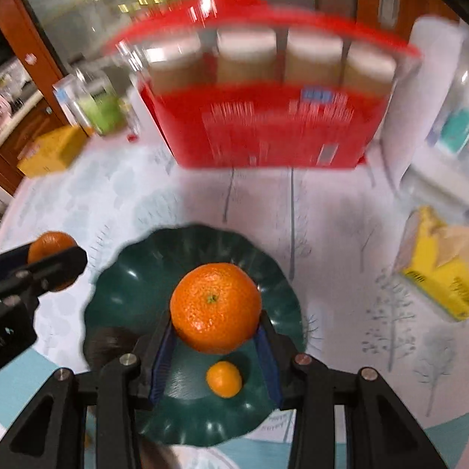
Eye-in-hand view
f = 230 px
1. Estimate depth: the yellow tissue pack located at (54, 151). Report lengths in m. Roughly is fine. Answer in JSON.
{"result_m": 0.35}
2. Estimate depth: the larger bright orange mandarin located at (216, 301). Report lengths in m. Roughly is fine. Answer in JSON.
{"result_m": 0.10}
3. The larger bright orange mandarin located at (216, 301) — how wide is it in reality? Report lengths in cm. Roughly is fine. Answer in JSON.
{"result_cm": 5}
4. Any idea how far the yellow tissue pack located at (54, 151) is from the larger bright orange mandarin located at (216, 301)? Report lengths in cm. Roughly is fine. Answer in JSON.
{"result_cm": 48}
